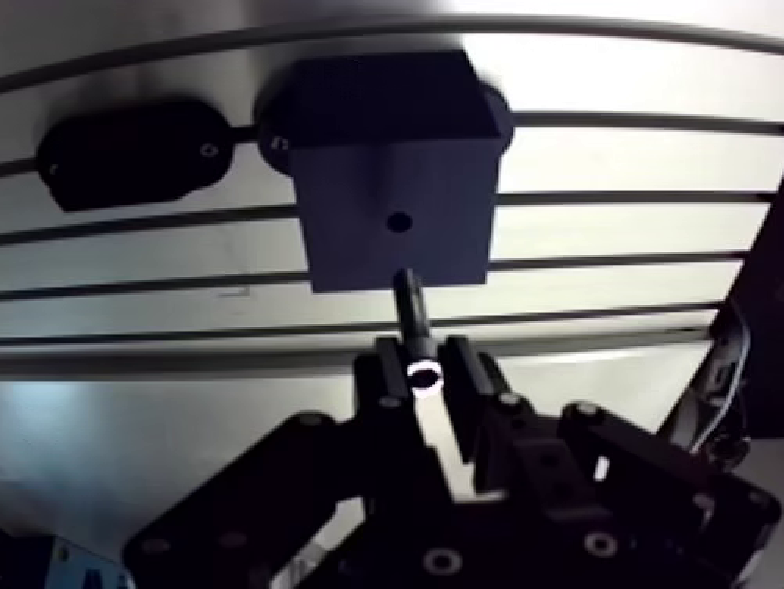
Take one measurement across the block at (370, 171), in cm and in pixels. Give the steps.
True size ~ 7.5 cm
Endpoints: (288, 176), (499, 164)
Apparent size = sqrt((499 - 288)**2 + (176 - 164)**2) = 211 px
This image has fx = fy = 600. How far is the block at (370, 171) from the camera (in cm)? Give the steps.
Depth = focal length * true size / apparent size = 600 * 7.5 / 211 = 21.3 cm
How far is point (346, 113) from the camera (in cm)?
21.3
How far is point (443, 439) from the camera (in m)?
0.481
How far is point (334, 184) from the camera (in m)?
0.212
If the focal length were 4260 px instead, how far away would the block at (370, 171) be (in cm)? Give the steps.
Depth = focal length * true size / apparent size = 4260 * 7.5 / 211 = 151.4 cm
